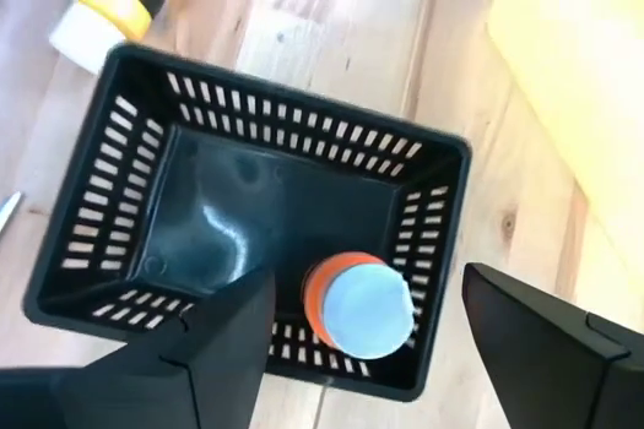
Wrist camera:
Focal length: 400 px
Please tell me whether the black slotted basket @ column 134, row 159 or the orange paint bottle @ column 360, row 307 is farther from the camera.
the black slotted basket
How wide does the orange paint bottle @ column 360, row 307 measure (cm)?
2.8 centimetres
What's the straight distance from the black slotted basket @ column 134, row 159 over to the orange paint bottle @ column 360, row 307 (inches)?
5.3 inches
